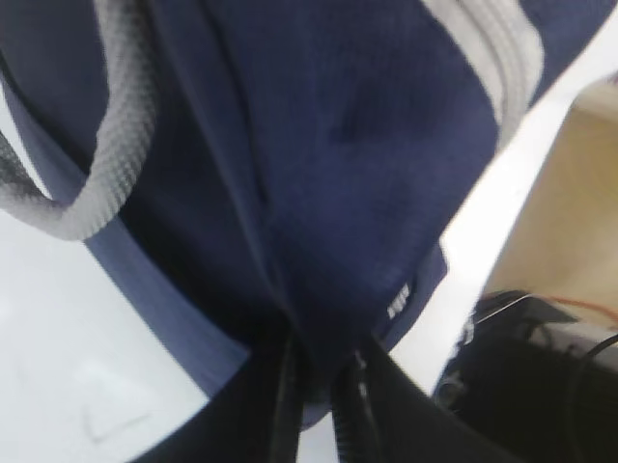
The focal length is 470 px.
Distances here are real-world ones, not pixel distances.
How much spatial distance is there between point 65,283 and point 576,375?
694 mm

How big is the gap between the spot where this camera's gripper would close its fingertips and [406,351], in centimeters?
18.6

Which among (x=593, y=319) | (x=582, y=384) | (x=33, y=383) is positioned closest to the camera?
(x=33, y=383)

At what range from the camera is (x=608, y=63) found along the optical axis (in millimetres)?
355

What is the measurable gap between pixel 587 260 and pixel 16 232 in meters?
1.194

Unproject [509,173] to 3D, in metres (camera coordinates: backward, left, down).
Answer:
(-0.327, -0.137, -0.029)

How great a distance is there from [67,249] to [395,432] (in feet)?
0.928

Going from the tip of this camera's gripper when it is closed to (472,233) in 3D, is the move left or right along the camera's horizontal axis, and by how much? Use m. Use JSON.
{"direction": "right", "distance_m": 0.105}

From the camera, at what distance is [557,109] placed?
1.124ft

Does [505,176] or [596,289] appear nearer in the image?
[505,176]

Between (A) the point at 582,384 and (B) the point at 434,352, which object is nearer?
(B) the point at 434,352

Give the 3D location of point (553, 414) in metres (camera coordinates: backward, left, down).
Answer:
(-0.691, -0.353, 0.287)

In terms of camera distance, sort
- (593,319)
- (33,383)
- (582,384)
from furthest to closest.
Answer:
(593,319)
(582,384)
(33,383)

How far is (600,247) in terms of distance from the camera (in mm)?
1151

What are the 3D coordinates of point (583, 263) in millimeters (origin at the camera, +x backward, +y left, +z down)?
(-1137, -651, 114)

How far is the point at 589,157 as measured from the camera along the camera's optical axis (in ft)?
3.977

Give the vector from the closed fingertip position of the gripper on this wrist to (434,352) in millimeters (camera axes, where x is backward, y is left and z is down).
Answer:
(-172, -74, 48)

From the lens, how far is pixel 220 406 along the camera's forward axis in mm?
75

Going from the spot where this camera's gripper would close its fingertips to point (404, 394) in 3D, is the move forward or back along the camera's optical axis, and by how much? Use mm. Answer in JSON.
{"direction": "back", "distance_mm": 41}

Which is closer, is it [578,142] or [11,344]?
[11,344]

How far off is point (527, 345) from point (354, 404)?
2.771 feet

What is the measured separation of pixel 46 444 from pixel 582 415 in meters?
0.653

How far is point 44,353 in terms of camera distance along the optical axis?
281 mm

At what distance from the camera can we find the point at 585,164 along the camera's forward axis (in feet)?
3.960

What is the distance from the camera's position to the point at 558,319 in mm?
937

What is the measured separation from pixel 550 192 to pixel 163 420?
115.1 cm

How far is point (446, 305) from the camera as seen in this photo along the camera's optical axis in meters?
0.300
